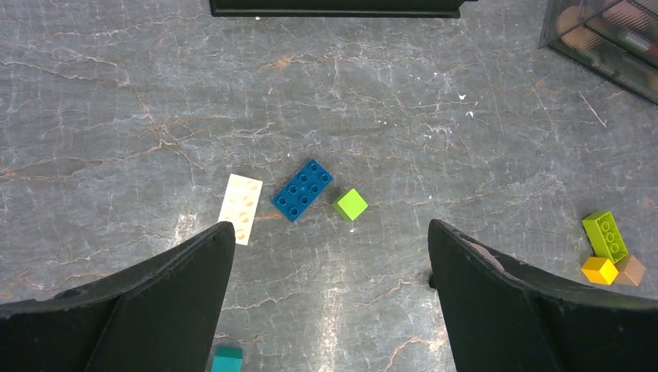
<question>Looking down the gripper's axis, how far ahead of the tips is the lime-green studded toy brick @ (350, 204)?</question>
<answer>4.9 inches</answer>
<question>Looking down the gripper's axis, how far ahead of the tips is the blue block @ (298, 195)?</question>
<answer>5.2 inches</answer>
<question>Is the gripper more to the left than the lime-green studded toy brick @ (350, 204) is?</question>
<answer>Yes</answer>
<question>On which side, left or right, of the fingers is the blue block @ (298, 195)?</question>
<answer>Left</answer>
